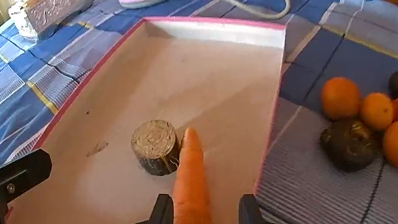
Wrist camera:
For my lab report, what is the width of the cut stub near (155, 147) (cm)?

The cut stub near (155, 147): about 3.3 cm.

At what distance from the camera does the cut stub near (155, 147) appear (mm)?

Roughly 186 mm.

